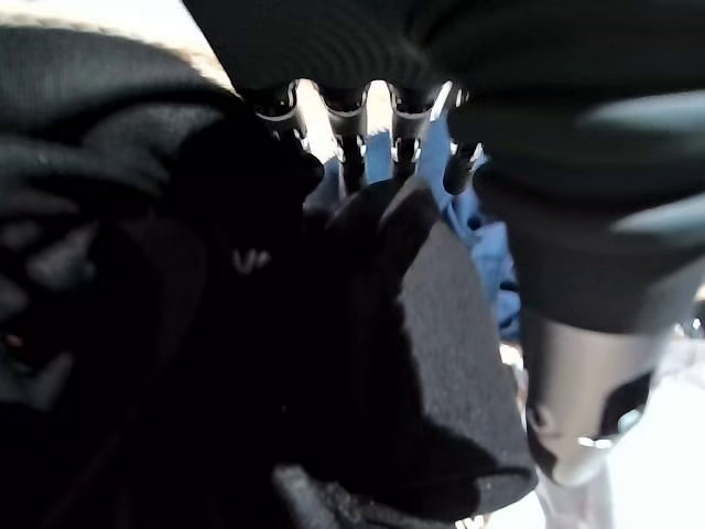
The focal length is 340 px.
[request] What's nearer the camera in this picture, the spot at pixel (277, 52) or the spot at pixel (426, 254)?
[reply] Pretty sure it's the spot at pixel (277, 52).
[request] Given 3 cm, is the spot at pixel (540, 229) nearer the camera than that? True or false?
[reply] False.
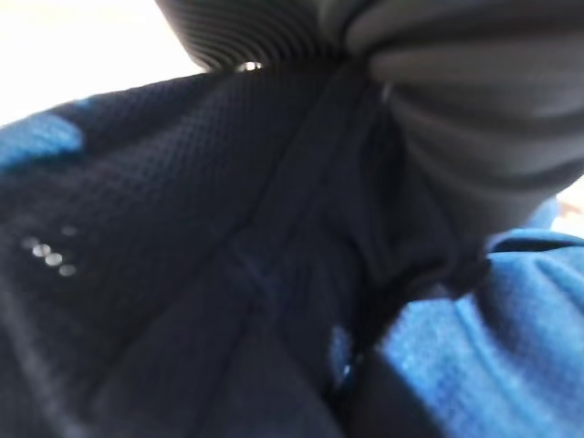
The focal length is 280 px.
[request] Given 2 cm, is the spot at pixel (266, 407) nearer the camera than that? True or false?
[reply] False.
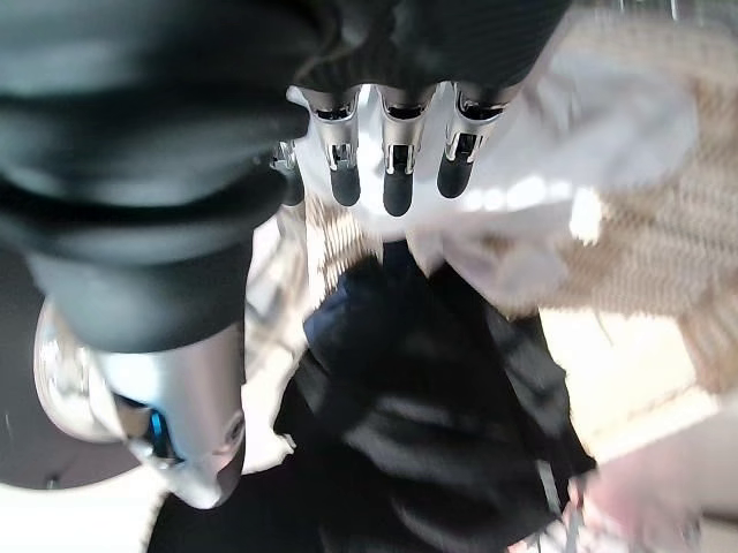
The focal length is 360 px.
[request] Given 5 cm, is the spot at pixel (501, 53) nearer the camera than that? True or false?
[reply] False.
